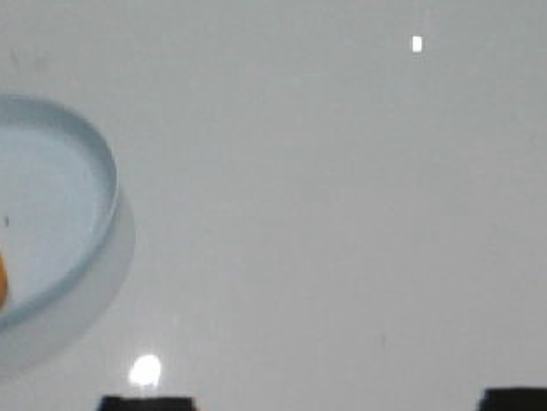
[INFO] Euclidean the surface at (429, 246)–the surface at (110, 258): 18.7 cm.
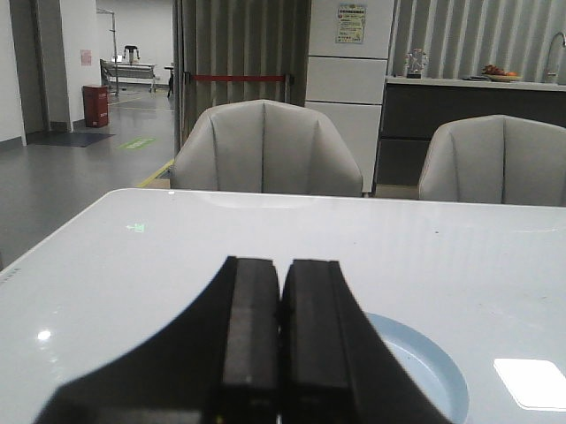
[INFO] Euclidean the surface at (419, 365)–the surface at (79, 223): 57.4 cm.
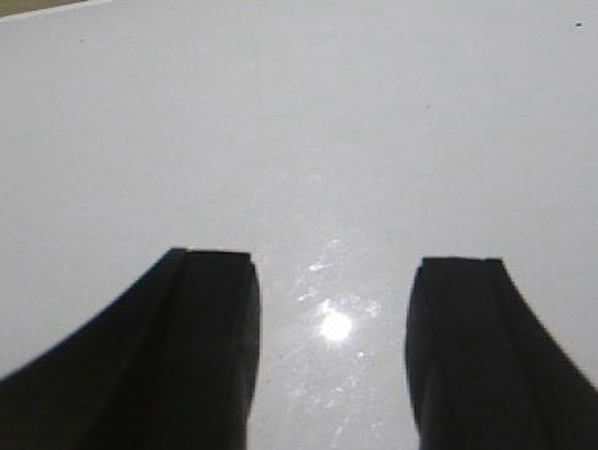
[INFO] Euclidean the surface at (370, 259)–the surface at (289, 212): 8.2 cm.
